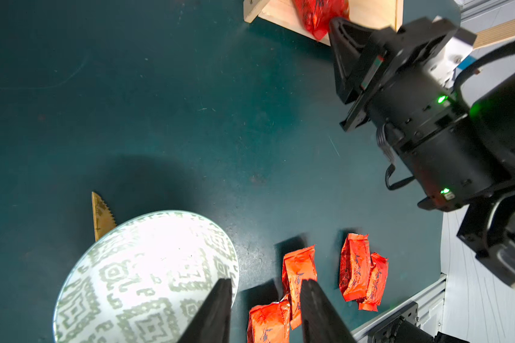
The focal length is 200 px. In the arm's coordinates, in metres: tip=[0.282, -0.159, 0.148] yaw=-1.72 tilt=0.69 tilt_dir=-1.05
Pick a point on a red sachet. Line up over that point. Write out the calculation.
Red sachet: pixel (267, 331)
Where the gripper would land: (207, 234)
Gap right in the image ≈ 0.073 m
Gap up in the image ≈ -0.127 m
Image right, in the arm's axes = (cos(yaw), sin(yaw)) = (cos(-1.72), sin(-1.72)) = (-0.149, -0.989)
Image up, in the arm's axes = (-sin(yaw), cos(yaw)) = (0.989, -0.149)
Move = gap right × image right + gap up × image up = 0.073 × (-0.149, -0.989) + (-0.127) × (0.989, -0.149) = (-0.136, -0.053) m
Target = tip + move = (0.282, -0.159) + (-0.136, -0.053) = (0.146, -0.212) m
Length of the move = √((-0.136)² + (-0.053)²) = 0.146 m
Lined up before the move (within 0.02 m)? 0.146 ≥ 0.02, so no
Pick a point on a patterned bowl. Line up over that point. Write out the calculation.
Patterned bowl: pixel (140, 282)
Where the gripper would land: (207, 234)
Gap right in the image ≈ -0.050 m
Gap up in the image ≈ -0.040 m
Image right, in the arm's axes = (cos(yaw), sin(yaw)) = (cos(-1.72), sin(-1.72)) = (-0.149, -0.989)
Image up, in the arm's axes = (-sin(yaw), cos(yaw)) = (0.989, -0.149)
Move = gap right × image right + gap up × image up = -0.050 × (-0.149, -0.989) + (-0.040) × (0.989, -0.149) = (-0.032, 0.055) m
Target = tip + move = (0.282, -0.159) + (-0.032, 0.055) = (0.250, -0.104) m
Length of the move = √((-0.032)² + 0.055²) = 0.064 m
Lined up before the move (within 0.02 m)? 0.064 ≥ 0.02, so no
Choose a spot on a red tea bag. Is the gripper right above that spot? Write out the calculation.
Red tea bag: pixel (354, 263)
Where the gripper would land: (207, 234)
Gap right in the image ≈ 0.239 m
Gap up in the image ≈ -0.095 m
Image right, in the arm's axes = (cos(yaw), sin(yaw)) = (cos(-1.72), sin(-1.72)) = (-0.149, -0.989)
Image up, in the arm's axes = (-sin(yaw), cos(yaw)) = (0.989, -0.149)
Move = gap right × image right + gap up × image up = 0.239 × (-0.149, -0.989) + (-0.095) × (0.989, -0.149) = (-0.130, -0.222) m
Target = tip + move = (0.282, -0.159) + (-0.130, -0.222) = (0.152, -0.381) m
Length of the move = √((-0.130)² + (-0.222)²) = 0.257 m
Lined up (within 0.02 m)? 0.257 ≥ 0.02, so no
